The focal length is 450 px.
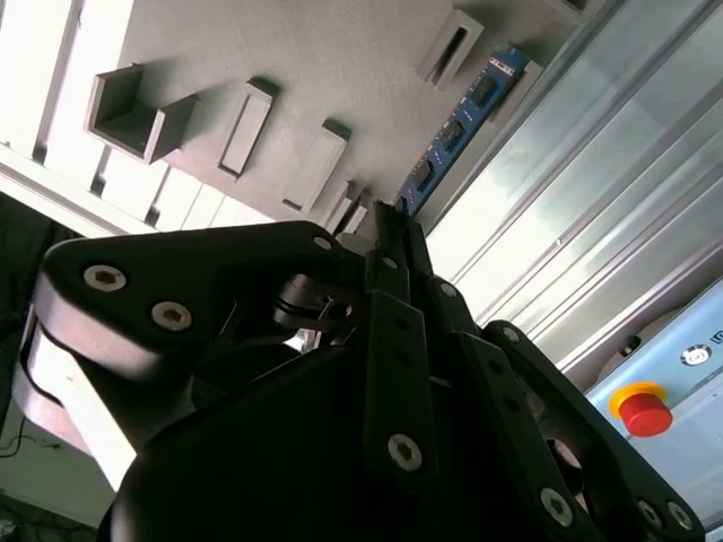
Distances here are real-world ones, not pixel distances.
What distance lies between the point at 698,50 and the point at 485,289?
0.179 meters

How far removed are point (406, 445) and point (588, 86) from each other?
0.816ft

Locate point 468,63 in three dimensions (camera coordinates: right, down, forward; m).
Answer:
(0.058, -0.109, 0.238)

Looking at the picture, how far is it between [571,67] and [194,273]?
0.240 meters

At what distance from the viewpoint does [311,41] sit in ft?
0.783

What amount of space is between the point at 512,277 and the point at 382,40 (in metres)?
0.175

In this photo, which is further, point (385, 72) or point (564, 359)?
point (564, 359)

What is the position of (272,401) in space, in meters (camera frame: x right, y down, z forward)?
(-0.014, 0.022, 0.073)

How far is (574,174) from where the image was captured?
271 millimetres

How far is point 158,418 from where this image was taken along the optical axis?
0.070 metres

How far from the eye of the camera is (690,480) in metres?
0.359

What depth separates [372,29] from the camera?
0.767ft

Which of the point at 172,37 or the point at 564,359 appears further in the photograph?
the point at 564,359

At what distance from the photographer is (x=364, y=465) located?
6.3 centimetres

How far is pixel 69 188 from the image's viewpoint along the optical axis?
0.988ft

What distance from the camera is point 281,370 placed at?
0.080 metres

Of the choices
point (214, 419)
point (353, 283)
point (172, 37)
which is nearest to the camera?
point (214, 419)

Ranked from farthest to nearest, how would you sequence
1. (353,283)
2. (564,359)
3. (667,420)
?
1. (564,359)
2. (667,420)
3. (353,283)

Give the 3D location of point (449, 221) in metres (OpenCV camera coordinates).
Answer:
(0.058, -0.030, 0.293)

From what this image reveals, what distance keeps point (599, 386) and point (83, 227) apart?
0.380 metres

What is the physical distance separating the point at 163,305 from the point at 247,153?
20.6cm

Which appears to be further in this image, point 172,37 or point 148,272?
point 172,37

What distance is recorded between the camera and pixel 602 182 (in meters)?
0.272
